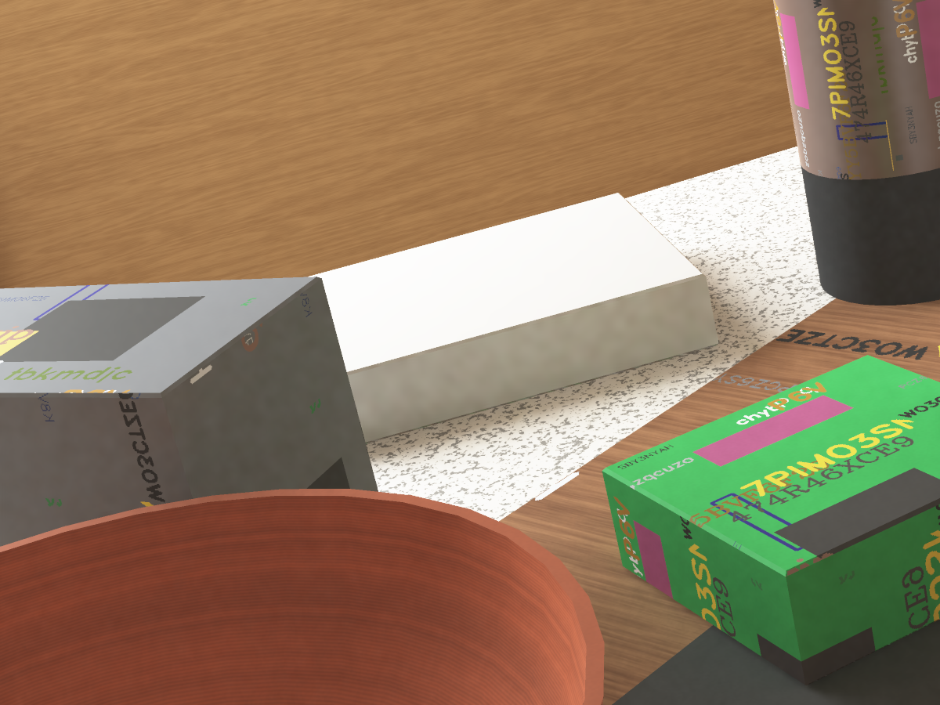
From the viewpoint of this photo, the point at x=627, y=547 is 44.8 centimeters away.
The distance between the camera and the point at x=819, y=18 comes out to 54.2 centimeters.
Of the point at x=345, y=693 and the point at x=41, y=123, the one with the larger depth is the point at x=41, y=123.
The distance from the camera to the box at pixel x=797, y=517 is 40.1 centimeters.
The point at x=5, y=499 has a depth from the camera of 45.1 centimeters.
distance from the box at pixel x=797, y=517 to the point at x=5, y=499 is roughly 18.6 centimeters
